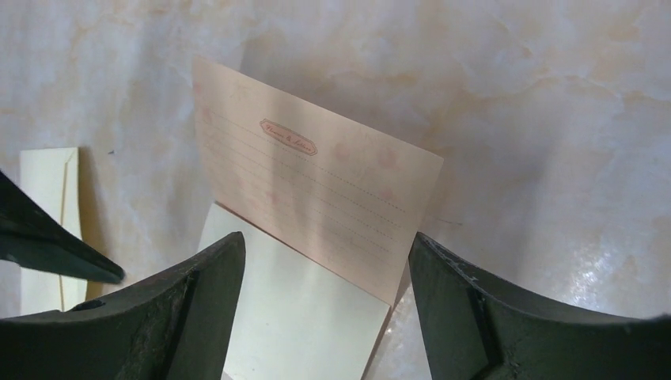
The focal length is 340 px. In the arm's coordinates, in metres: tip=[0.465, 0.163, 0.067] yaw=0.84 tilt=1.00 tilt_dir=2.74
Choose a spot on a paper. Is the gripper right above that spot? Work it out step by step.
Paper: pixel (52, 292)
Spot straight below the gripper: (366, 233)
Gap right in the picture ≈ -0.340 m
Gap up in the picture ≈ -0.073 m
Picture right, in the arm's axes = (cos(yaw), sin(yaw)) = (cos(0.84), sin(0.84)) = (0.667, 0.745)
Picture up, in the arm's axes = (-sin(yaw), cos(yaw)) = (-0.745, 0.667)
Move = gap right × picture right + gap up × picture up = -0.340 × (0.667, 0.745) + (-0.073) × (-0.745, 0.667) = (-0.172, -0.302) m
New position = tip + move = (0.465, 0.163) + (-0.172, -0.302) = (0.293, -0.139) m
Length of the move = √((-0.172)² + (-0.302)²) = 0.348 m
Lined up (within 0.02 m)? 0.348 ≥ 0.02, so no
